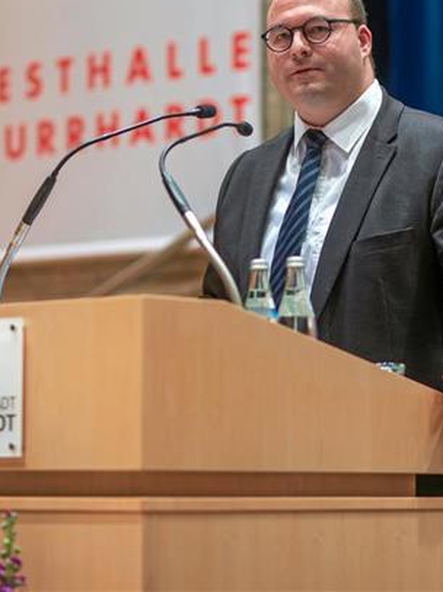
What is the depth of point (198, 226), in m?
4.832
